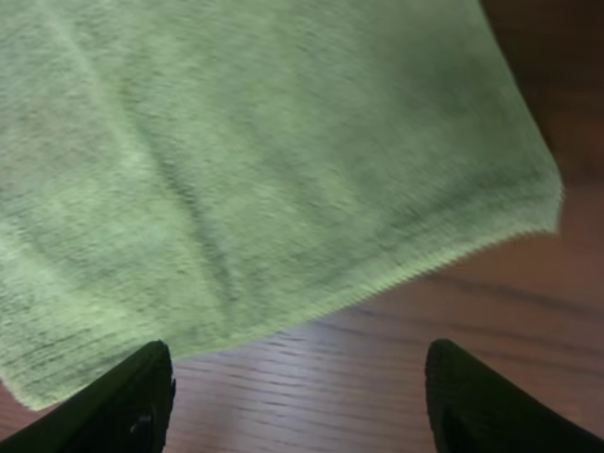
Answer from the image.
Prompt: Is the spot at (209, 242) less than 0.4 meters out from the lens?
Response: Yes.

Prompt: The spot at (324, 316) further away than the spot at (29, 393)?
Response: No.

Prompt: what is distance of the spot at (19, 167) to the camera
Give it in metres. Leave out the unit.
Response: 0.193

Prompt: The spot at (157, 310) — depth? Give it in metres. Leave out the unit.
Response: 0.204

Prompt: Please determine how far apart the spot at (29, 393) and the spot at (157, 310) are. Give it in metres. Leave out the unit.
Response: 0.101

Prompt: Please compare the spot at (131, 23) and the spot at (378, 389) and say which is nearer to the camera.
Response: spot at (131, 23)

